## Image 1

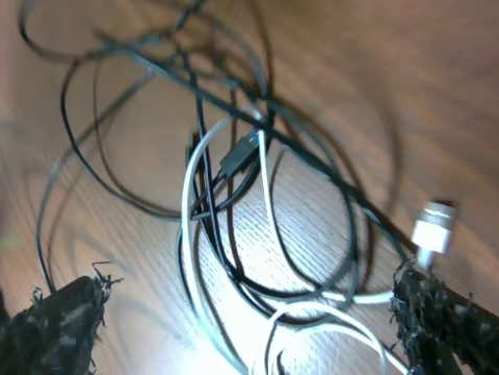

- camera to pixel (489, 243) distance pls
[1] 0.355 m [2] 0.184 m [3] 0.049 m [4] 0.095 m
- [2] 0.184 m
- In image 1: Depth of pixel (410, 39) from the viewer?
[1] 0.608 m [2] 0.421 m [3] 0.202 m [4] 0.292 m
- [3] 0.202 m
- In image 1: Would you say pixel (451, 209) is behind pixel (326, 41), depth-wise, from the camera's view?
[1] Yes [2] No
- [2] No
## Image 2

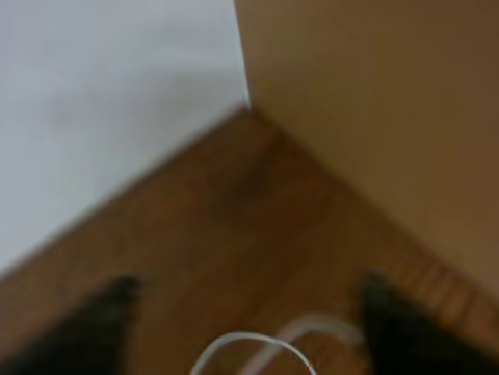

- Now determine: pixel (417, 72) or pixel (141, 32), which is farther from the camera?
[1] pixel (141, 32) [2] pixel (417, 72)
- [1] pixel (141, 32)
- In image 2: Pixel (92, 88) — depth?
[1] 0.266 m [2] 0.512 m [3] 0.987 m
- [1] 0.266 m
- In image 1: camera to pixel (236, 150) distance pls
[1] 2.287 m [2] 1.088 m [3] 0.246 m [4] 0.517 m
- [3] 0.246 m
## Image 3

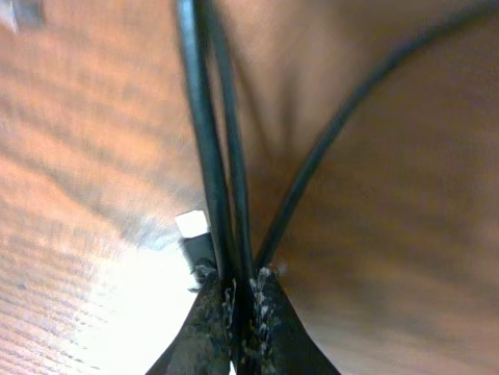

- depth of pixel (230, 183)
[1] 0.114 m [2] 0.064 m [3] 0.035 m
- [1] 0.114 m
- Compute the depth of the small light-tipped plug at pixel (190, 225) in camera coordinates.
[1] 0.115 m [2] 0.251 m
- [1] 0.115 m
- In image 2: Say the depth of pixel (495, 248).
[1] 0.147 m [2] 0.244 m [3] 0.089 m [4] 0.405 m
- [2] 0.244 m
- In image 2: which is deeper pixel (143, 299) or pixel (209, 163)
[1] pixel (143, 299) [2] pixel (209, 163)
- [2] pixel (209, 163)
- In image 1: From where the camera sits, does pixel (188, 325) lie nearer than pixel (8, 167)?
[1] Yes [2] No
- [1] Yes
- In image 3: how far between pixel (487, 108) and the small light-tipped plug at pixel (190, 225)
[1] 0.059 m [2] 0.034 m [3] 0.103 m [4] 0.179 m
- [3] 0.103 m
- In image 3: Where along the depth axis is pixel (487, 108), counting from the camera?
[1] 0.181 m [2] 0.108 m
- [2] 0.108 m
